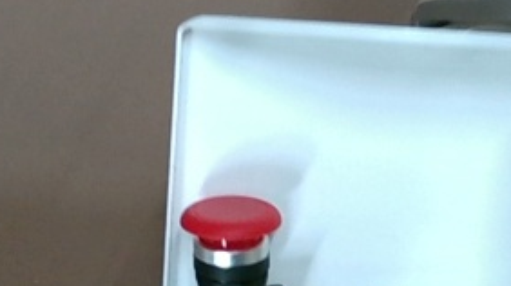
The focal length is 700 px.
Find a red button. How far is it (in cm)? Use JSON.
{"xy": [231, 221], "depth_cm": 24.4}
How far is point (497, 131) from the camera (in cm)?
26.3
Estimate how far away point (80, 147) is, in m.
0.44
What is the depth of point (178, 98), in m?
0.27
